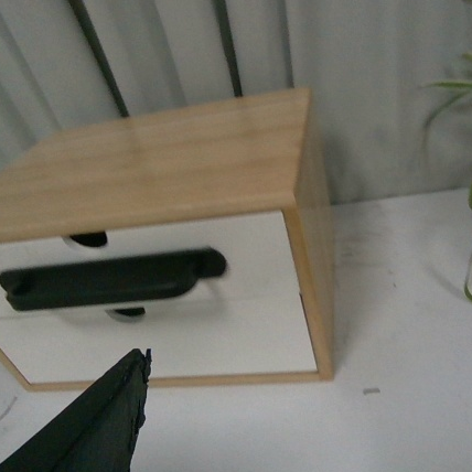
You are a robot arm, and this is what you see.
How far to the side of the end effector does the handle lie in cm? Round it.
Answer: left: 13
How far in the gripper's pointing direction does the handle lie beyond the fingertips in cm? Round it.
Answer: 20
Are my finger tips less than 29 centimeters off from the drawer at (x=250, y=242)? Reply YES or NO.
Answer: YES.
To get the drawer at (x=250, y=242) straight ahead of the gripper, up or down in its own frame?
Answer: down
